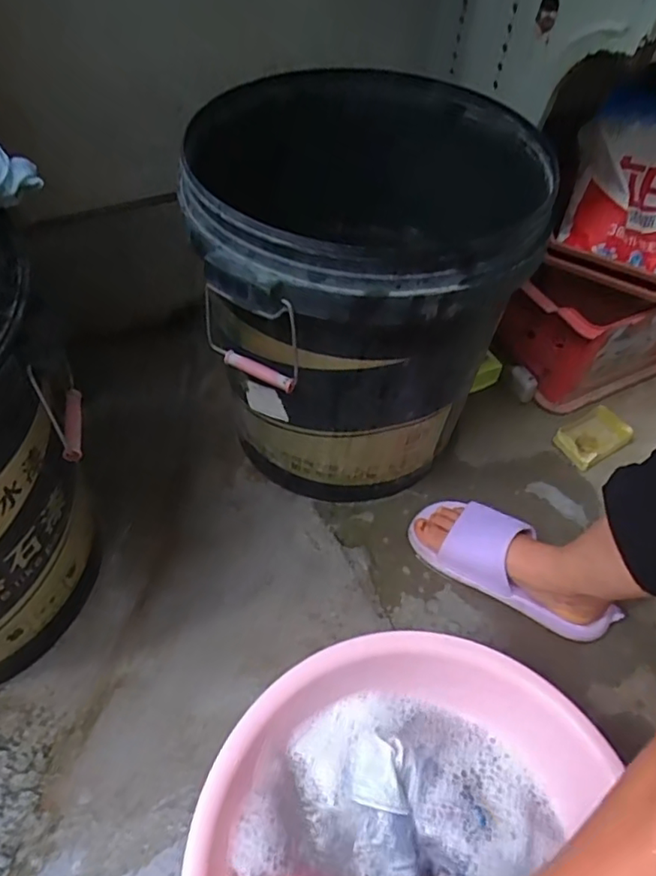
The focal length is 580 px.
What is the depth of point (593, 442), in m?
0.84
